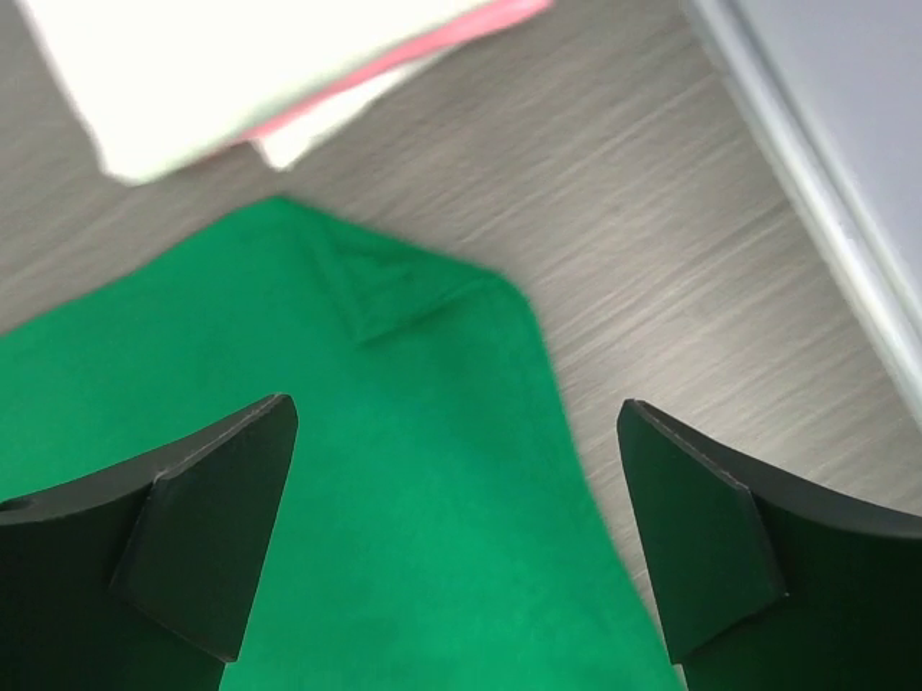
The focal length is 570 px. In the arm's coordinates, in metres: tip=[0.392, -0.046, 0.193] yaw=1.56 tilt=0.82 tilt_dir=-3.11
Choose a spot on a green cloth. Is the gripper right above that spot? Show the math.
Green cloth: pixel (442, 557)
Where the gripper would land: (471, 358)
Gap right in the image ≈ -0.016 m
Gap up in the image ≈ -0.120 m
Image right, in the arm's axes = (cos(yaw), sin(yaw)) = (cos(1.56), sin(1.56)) = (0.011, 1.000)
Image up, in the arm's axes = (-sin(yaw), cos(yaw)) = (-1.000, 0.011)
Move = gap right × image right + gap up × image up = -0.016 × (0.011, 1.000) + (-0.120) × (-1.000, 0.011) = (0.120, -0.017) m
New position = tip + move = (0.392, -0.046) + (0.120, -0.017) = (0.512, -0.063) m
Distance to move = √(0.120² + (-0.017)²) = 0.121 m
Lined up (within 0.02 m)? 0.121 ≥ 0.02, so no
